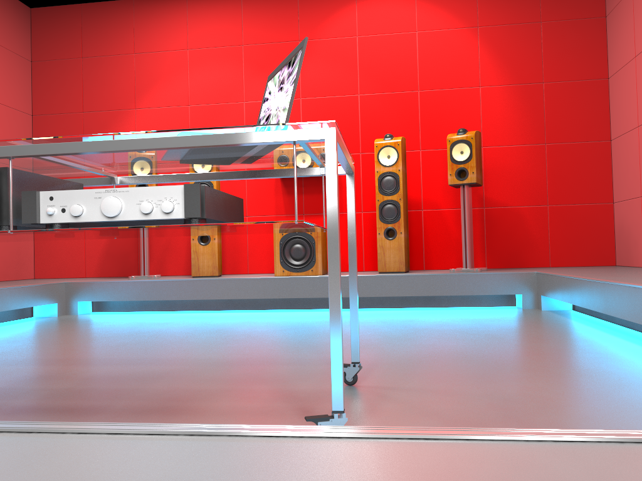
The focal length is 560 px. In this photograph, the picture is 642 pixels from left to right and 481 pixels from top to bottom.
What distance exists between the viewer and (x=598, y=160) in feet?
14.6

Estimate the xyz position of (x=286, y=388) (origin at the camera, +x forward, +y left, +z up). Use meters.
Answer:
(1.69, 0.10, -0.45)

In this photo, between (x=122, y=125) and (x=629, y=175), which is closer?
(x=629, y=175)

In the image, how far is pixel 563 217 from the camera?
14.7 feet

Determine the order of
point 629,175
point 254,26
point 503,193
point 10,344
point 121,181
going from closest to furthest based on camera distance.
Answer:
point 121,181, point 10,344, point 629,175, point 503,193, point 254,26

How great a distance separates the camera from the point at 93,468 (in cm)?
42

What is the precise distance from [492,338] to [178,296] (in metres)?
2.37

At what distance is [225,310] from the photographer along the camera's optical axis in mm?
4214

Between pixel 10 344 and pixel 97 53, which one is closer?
pixel 10 344

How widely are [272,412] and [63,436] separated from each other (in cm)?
99

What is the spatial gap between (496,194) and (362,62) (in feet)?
5.18

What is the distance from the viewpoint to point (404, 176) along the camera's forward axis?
13.8 feet

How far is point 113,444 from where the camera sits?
0.47 m

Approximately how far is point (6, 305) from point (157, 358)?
1855 mm

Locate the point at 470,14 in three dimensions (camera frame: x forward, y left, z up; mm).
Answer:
(4603, -1238, 1871)

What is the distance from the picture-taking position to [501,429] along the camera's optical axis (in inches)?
18.6

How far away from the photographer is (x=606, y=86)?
4.45 m

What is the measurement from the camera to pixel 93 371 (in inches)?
80.2

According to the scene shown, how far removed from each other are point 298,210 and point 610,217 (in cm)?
252

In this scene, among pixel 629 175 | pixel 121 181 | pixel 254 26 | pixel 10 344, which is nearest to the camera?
pixel 121 181

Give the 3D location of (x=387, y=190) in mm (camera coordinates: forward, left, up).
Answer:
(4138, -497, 371)

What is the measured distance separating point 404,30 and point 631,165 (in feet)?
6.81

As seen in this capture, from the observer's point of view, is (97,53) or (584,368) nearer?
(584,368)
